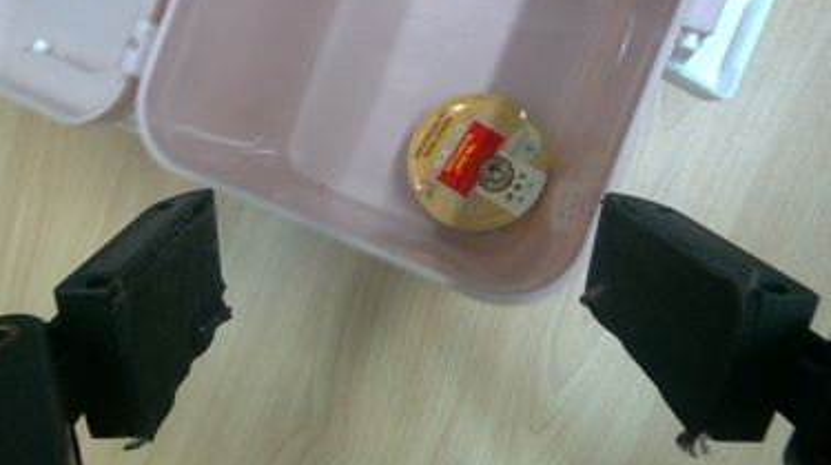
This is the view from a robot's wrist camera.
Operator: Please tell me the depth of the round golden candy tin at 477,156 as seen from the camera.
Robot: Approx. 25.7 centimeters
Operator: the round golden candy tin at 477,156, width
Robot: Approx. 7.0 centimeters
